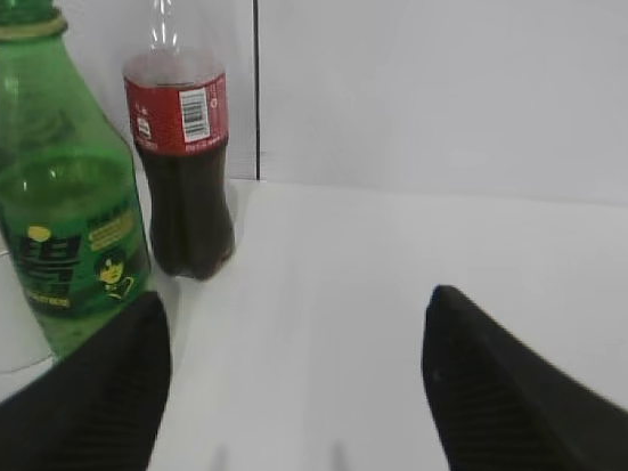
(1) Report the depth difference of the surface at 446,194 with respect to the sprite @ 58,203. Answer in inches. A rough figure will do.
Solution: 11 in
(2) Guess how far the surface at 303,148 is from the lens. Answer in inches. A rough figure will do.
Solution: 20 in
(3) Can you tell how far the surface at 82,23 is from the camera? Answer in inches. A rough figure will do.
Solution: 18 in
(4) From the camera's point of view, which is nearer: the surface at 560,350 or the surface at 596,246?
Solution: The surface at 560,350
(5) Guess how far the surface at 109,277 is from the lens. Answer in inches. A rough figure will do.
Solution: 10 in
